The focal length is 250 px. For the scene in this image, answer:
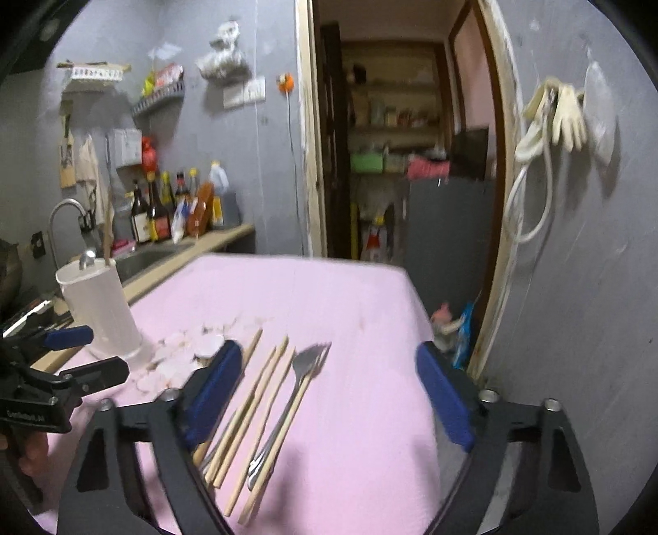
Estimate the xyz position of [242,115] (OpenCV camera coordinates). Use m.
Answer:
(-0.299, -0.565, 0.736)

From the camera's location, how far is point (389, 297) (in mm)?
371

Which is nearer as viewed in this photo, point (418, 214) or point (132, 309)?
point (132, 309)

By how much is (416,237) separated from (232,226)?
81.6cm

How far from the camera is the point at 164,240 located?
2.613 ft

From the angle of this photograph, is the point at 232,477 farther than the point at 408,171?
No

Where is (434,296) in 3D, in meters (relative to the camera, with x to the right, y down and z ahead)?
(0.566, 0.113, 1.245)

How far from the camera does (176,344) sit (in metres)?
0.280

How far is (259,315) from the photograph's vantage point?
34.1 cm

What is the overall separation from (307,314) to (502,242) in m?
0.798

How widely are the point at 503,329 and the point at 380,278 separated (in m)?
0.773

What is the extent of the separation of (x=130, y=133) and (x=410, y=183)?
1.238 m

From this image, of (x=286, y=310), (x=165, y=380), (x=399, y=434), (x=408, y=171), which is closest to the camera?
(x=399, y=434)

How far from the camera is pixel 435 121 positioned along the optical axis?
5.316 feet

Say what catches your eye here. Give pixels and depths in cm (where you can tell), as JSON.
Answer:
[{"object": "open doorway", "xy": [391, 164], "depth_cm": 178.9}, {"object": "fork", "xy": [306, 366], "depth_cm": 24.2}, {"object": "holder", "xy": [103, 312]}, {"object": "faucet", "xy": [67, 201]}]

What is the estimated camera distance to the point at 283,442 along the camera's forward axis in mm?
168

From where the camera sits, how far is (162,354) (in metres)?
0.261

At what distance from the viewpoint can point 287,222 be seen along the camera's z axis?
2.881 feet
